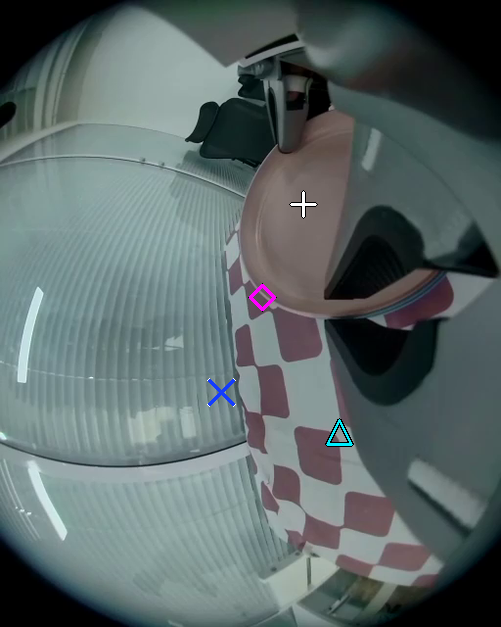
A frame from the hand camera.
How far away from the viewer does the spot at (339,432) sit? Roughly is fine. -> 12 centimeters
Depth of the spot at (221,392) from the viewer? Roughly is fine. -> 30 centimeters
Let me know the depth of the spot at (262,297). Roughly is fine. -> 26 centimeters
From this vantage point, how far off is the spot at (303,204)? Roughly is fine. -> 15 centimeters
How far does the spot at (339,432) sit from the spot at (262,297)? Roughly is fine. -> 22 centimeters
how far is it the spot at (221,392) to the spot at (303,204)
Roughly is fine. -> 37 centimeters
